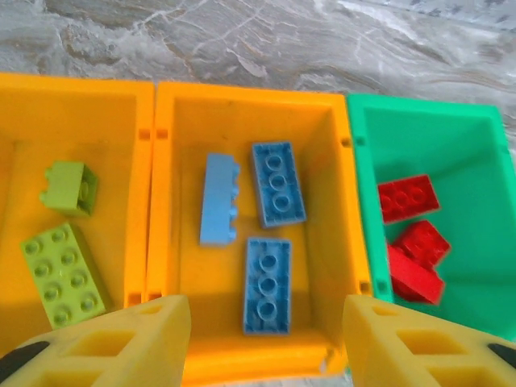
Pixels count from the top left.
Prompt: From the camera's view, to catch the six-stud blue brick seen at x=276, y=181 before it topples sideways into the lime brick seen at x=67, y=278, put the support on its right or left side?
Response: left

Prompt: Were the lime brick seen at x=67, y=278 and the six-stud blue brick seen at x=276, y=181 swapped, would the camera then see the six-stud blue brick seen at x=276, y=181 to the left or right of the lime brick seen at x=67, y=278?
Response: left

